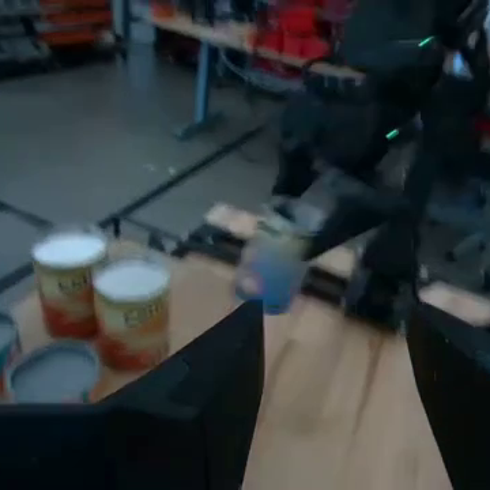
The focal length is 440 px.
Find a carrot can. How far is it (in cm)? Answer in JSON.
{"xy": [132, 281], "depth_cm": 38.9}
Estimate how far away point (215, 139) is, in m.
3.63
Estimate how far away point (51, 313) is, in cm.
41.7
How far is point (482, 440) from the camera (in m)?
0.07
